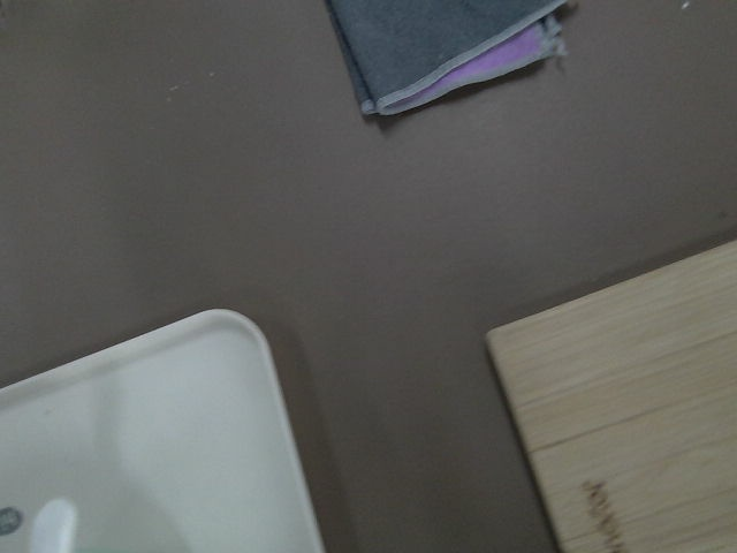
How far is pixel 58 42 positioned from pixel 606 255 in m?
0.400

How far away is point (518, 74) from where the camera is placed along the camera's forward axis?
31.7 centimetres

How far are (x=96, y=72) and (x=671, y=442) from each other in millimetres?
424

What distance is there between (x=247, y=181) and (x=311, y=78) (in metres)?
0.078

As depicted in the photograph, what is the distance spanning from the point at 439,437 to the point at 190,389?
152mm

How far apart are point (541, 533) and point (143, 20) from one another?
41.2 centimetres

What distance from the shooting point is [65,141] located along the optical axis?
0.370 meters

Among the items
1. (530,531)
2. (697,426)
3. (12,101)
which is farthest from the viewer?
(12,101)

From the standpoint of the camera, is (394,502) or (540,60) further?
(540,60)

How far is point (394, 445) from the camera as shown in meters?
0.300

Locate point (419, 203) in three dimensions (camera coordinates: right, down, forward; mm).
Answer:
(30, -43, 318)

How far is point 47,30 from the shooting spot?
15.23 inches

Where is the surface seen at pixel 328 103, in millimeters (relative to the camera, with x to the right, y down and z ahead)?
(-26, -109, 337)

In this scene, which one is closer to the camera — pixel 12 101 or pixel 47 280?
pixel 47 280

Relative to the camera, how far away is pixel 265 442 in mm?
312

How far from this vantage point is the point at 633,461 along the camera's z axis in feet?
0.864

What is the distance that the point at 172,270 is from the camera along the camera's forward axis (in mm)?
340

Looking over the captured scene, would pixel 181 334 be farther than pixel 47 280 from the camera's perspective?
No

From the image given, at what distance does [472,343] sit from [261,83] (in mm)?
214

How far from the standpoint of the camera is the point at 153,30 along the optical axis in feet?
1.212

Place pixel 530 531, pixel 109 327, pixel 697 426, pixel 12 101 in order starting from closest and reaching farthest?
pixel 697 426
pixel 530 531
pixel 109 327
pixel 12 101

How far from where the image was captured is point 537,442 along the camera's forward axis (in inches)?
10.76

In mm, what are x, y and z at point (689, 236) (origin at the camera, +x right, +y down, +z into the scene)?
(173, -21, 288)
